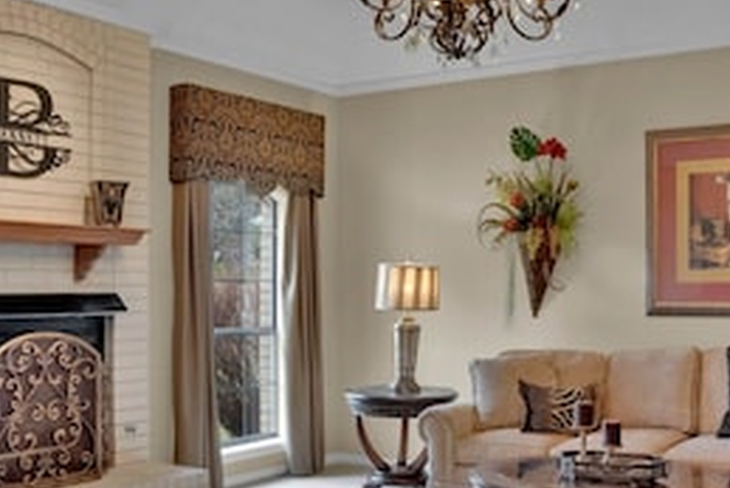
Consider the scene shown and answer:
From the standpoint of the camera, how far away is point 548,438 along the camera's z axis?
202 inches

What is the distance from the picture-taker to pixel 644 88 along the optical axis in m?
5.84

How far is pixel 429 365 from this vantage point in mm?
6691

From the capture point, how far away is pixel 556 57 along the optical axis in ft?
20.1

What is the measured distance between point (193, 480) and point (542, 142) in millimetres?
2905

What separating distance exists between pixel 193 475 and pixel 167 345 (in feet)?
2.96

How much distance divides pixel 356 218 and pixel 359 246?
0.20 m

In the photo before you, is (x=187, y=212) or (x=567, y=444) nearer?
(x=567, y=444)

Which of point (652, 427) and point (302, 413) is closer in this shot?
point (652, 427)

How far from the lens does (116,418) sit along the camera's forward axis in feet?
17.9

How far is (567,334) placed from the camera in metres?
6.07

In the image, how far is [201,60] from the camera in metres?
6.22

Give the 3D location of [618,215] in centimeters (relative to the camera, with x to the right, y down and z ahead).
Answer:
(157, -17, 589)

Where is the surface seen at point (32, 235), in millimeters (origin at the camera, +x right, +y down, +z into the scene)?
(-1567, -33, 4927)

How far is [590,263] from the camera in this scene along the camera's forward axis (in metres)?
6.00

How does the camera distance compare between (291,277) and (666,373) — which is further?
(291,277)

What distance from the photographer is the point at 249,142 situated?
6339 millimetres

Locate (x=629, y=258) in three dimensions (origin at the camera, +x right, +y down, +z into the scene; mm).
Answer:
(1629, 86, 5845)

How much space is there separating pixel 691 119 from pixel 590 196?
0.77 metres

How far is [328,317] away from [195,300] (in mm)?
1390

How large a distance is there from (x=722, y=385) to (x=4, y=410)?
3707mm
